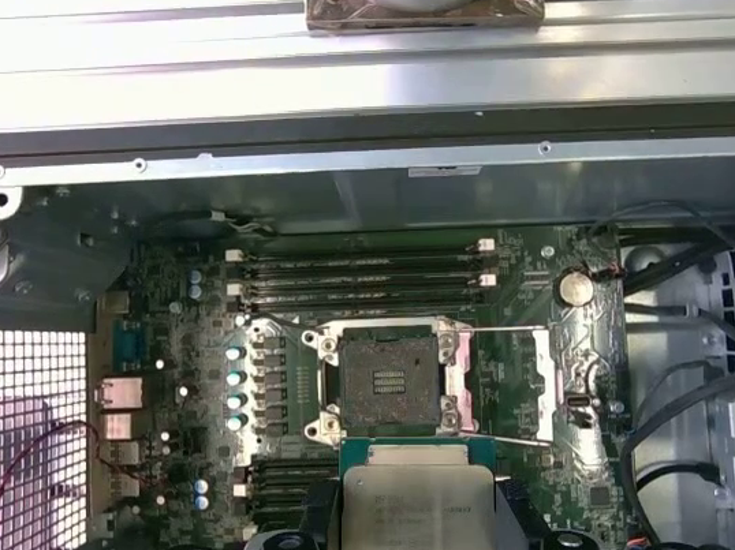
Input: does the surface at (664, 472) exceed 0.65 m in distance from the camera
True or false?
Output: False
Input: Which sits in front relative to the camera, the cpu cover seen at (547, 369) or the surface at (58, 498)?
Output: surface at (58, 498)
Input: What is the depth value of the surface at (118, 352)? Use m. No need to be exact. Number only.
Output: 0.32
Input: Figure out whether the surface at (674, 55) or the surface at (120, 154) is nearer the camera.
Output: surface at (120, 154)
